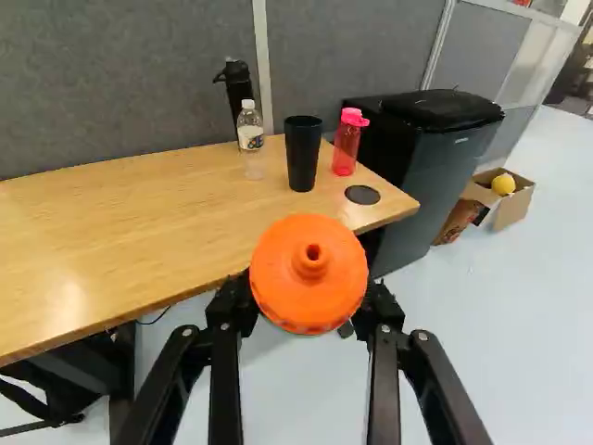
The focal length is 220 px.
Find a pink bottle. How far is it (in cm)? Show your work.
Position in the image: (347, 141)
Opposite edges: (335, 139), (358, 144)
Apparent size = √((358 − 335)² + (144 − 139)²) = 24 px
Actual size ≈ 6.4 cm
Depth = focal length × actual size / apparent size = 220 × 6.4 / 24 = 58.7 cm
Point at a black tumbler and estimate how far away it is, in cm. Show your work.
Position in the image: (304, 152)
Opposite edges: (302, 115), (302, 192)
Apparent size = 192 − 115 = 77 px
Actual size ≈ 18.0 cm
Depth = focal length × actual size / apparent size = 220 × 18.0 / 77 = 51.4 cm
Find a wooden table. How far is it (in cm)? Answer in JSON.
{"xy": [121, 233], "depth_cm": 45.5}
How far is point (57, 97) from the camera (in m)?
0.564
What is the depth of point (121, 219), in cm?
48.6
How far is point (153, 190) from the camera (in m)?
0.572
